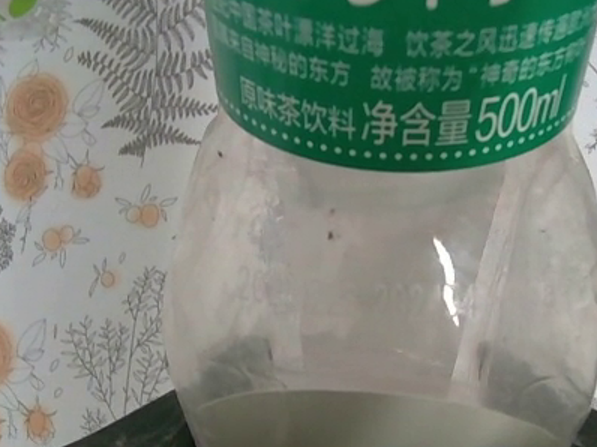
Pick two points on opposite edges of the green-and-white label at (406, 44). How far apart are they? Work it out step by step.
True span ≈ 3.7 cm
Edge pixels: (212, 44), (590, 44)
Span in pixels = 590 − 212 = 378 px
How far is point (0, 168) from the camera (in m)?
0.342
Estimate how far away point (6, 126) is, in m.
0.344
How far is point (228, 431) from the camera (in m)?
0.074
